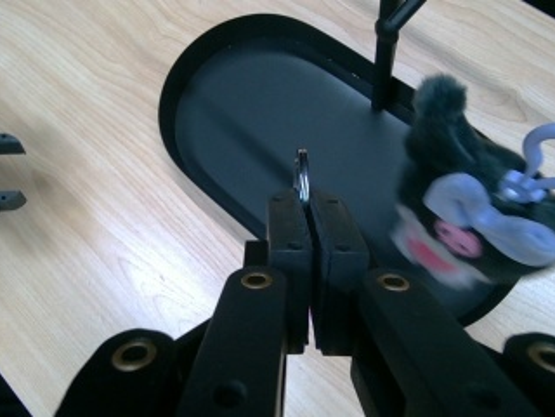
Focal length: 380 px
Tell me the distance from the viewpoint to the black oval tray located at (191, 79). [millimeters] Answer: Depth: 333 mm.
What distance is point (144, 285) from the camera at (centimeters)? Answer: Estimated at 30.7 cm.
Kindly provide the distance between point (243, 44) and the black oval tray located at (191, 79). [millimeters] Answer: Just about 55 mm.
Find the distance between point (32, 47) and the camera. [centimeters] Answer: I'd say 38.0 cm.
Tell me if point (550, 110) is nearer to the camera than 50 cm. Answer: Yep
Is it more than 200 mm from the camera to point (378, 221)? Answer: Yep
